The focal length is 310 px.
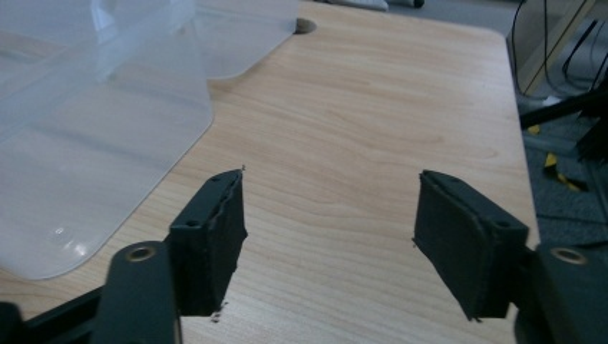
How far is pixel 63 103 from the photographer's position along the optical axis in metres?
0.145

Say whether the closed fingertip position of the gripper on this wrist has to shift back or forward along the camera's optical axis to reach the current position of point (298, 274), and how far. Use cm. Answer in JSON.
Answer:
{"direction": "forward", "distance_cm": 6.3}

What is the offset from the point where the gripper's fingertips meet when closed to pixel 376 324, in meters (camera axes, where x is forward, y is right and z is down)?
(0.046, 0.028, 0.071)

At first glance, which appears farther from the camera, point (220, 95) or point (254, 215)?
point (220, 95)

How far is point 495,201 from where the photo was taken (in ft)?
0.696

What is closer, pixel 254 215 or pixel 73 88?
pixel 73 88

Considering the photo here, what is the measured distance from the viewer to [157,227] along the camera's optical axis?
0.195 metres

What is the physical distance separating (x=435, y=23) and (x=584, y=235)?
0.814 meters

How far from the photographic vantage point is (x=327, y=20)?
0.408m

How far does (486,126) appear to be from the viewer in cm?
26.6

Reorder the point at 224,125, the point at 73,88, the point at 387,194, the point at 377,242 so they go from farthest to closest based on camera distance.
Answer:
the point at 224,125 > the point at 387,194 > the point at 377,242 > the point at 73,88

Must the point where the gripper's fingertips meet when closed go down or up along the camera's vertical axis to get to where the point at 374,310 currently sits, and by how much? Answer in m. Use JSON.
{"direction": "down", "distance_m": 0.066}

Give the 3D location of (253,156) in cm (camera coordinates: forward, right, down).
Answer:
(23.8, -3.8, -1.1)

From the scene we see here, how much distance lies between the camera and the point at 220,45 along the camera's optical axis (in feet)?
0.849

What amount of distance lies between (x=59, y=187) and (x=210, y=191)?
4.85 inches

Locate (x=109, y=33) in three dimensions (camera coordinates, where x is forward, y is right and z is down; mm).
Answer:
(155, -97, -69)

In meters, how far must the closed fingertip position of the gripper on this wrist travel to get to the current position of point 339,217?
0.094

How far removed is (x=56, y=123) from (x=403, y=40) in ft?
1.164

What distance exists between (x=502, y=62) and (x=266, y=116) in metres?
0.273

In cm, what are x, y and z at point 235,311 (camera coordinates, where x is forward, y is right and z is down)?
(16.1, -3.5, 7.3)

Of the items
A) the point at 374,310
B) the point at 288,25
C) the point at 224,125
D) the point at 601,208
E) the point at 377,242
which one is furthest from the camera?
the point at 601,208

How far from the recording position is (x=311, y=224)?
0.198m

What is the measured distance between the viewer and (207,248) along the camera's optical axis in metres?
0.070

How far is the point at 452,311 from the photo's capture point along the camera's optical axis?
16.3 centimetres

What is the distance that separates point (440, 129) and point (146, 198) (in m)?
0.234

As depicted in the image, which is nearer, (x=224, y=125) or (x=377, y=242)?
(x=377, y=242)

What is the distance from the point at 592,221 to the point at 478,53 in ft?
2.765
